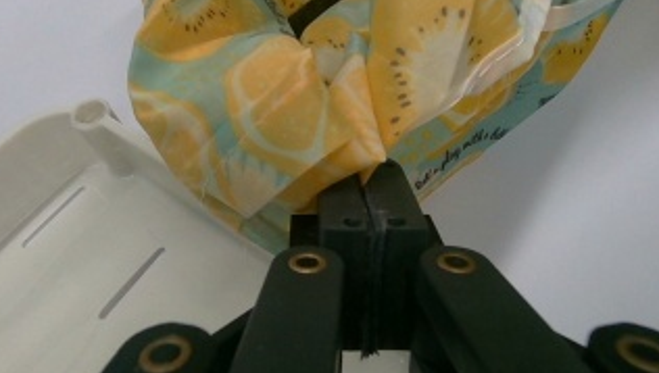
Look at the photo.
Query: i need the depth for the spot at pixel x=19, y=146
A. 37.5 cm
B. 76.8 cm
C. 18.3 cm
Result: C. 18.3 cm
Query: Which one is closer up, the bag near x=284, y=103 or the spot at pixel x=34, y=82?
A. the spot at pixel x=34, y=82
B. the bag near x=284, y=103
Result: B. the bag near x=284, y=103
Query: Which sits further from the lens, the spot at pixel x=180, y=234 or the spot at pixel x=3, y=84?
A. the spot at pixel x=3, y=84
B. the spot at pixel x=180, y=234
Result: A. the spot at pixel x=3, y=84
